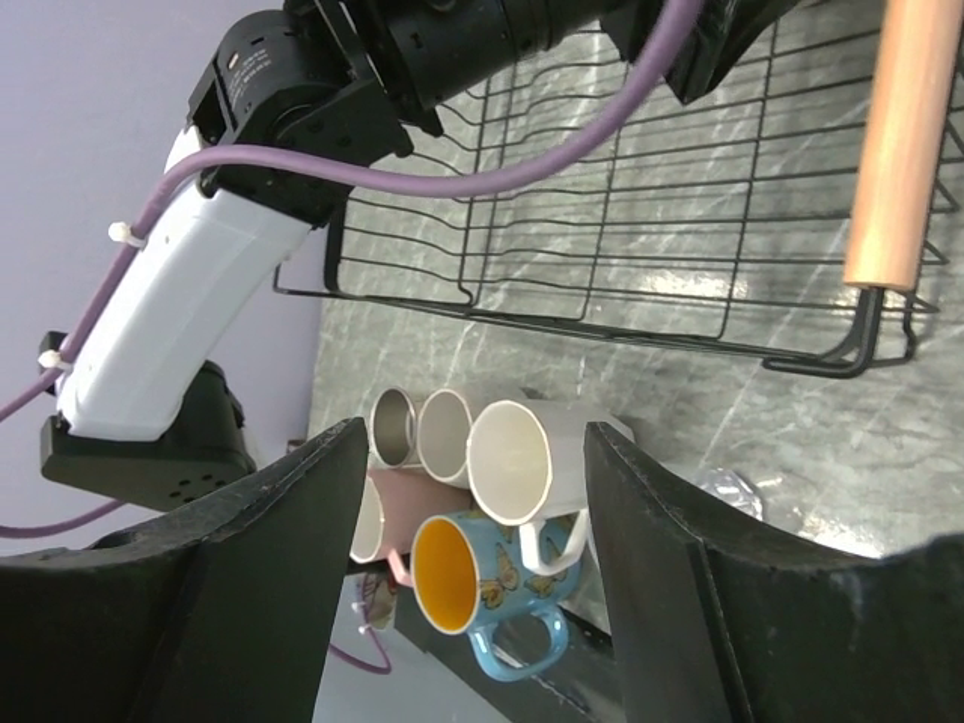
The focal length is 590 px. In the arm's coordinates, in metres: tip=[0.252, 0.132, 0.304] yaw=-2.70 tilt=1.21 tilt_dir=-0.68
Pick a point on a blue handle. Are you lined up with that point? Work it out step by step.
Blue handle: pixel (484, 646)
Spot straight below the gripper: (872, 431)
Gap right in the image ~ -0.226 m
Gap up in the image ~ -0.153 m
Image right, in the arm's axes = (cos(yaw), sin(yaw)) = (cos(-2.70), sin(-2.70)) = (-0.904, -0.427)
Image up, in the arm's axes = (-sin(yaw), cos(yaw)) = (0.427, -0.904)
Move = gap right * image right + gap up * image up = -0.226 * (-0.904, -0.427) + (-0.153) * (0.427, -0.904) = (0.139, 0.235) m
New position = tip + move = (0.252, 0.132) + (0.139, 0.235) = (0.391, 0.367) m
Length of the move = sqrt(0.139**2 + 0.235**2) = 0.273 m
Lined up (within 0.02 m)? 0.273 >= 0.02, so no
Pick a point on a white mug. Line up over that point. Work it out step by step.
White mug: pixel (449, 413)
Spot straight below the gripper: (872, 431)
Gap right in the image ~ -0.309 m
Gap up in the image ~ 0.018 m
Image right, in the arm's axes = (cos(yaw), sin(yaw)) = (cos(-2.70), sin(-2.70)) = (-0.904, -0.427)
Image up, in the arm's axes = (-sin(yaw), cos(yaw)) = (0.427, -0.904)
Move = gap right * image right + gap up * image up = -0.309 * (-0.904, -0.427) + 0.018 * (0.427, -0.904) = (0.287, 0.116) m
New position = tip + move = (0.252, 0.132) + (0.287, 0.116) = (0.539, 0.248) m
Length of the move = sqrt(0.287**2 + 0.116**2) = 0.310 m
Lined up already (within 0.02 m)? 0.310 >= 0.02, so no
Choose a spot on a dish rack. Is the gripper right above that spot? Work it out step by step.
Dish rack: pixel (695, 237)
Spot straight below the gripper: (872, 431)
Gap right in the image ~ -0.103 m
Gap up in the image ~ 0.142 m
Image right, in the arm's axes = (cos(yaw), sin(yaw)) = (cos(-2.70), sin(-2.70)) = (-0.904, -0.427)
Image up, in the arm's axes = (-sin(yaw), cos(yaw)) = (0.427, -0.904)
Move = gap right * image right + gap up * image up = -0.103 * (-0.904, -0.427) + 0.142 * (0.427, -0.904) = (0.154, -0.084) m
New position = tip + move = (0.252, 0.132) + (0.154, -0.084) = (0.406, 0.048) m
Length of the move = sqrt(0.154**2 + (-0.084)**2) = 0.175 m
Lined up (within 0.02 m)? 0.175 >= 0.02, so no
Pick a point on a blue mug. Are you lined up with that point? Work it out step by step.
Blue mug: pixel (454, 595)
Spot straight below the gripper: (872, 431)
Gap right in the image ~ -0.272 m
Gap up in the image ~ -0.127 m
Image right, in the arm's axes = (cos(yaw), sin(yaw)) = (cos(-2.70), sin(-2.70)) = (-0.904, -0.427)
Image up, in the arm's axes = (-sin(yaw), cos(yaw)) = (0.427, -0.904)
Move = gap right * image right + gap up * image up = -0.272 * (-0.904, -0.427) + (-0.127) * (0.427, -0.904) = (0.192, 0.231) m
New position = tip + move = (0.252, 0.132) + (0.192, 0.231) = (0.444, 0.363) m
Length of the move = sqrt(0.192**2 + 0.231**2) = 0.300 m
Lined up (within 0.02 m)? 0.300 >= 0.02, so no
